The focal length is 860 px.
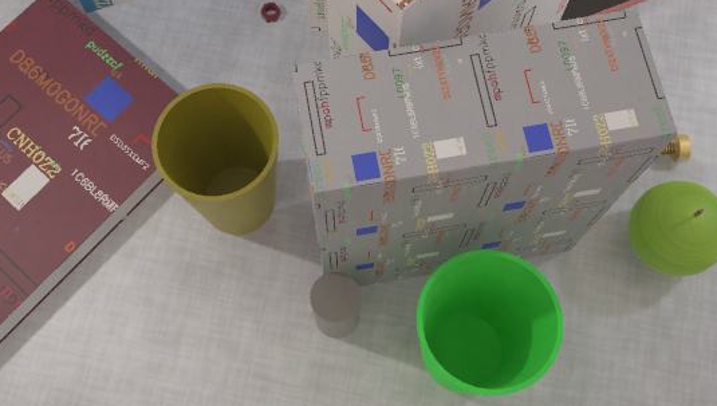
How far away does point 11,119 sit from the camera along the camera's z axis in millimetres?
585

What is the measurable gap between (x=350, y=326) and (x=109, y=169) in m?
0.20

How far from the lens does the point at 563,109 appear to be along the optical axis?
0.39m

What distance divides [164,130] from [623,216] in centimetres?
31.3

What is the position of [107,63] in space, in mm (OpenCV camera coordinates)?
(-178, -99, 599)

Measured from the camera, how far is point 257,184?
48.4 centimetres

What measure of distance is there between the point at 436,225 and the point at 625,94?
0.12m

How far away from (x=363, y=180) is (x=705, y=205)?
262mm

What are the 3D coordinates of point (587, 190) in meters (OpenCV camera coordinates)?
(0.119, -0.006, 0.450)

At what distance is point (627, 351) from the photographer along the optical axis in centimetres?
56.3

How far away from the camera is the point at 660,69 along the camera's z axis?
2.055 ft

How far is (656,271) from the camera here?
58.0cm

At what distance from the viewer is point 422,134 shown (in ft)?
1.27

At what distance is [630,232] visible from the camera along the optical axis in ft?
1.84
